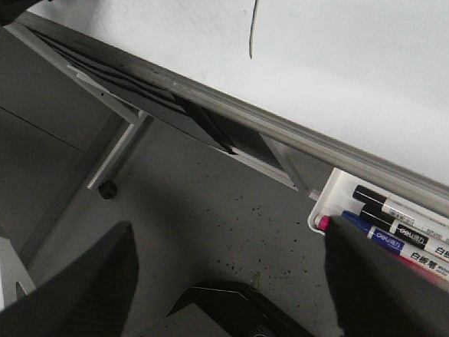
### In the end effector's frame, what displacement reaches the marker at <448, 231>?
203 millimetres right, 125 millimetres down, 195 millimetres forward

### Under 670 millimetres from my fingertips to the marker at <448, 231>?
Yes

